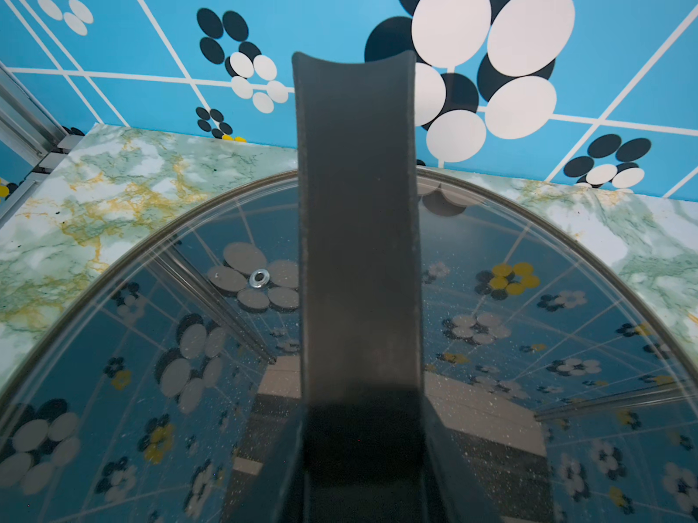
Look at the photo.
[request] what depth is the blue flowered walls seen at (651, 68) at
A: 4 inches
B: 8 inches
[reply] B
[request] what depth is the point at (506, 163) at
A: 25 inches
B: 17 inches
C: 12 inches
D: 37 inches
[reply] C
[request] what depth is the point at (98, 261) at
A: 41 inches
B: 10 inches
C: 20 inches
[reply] B
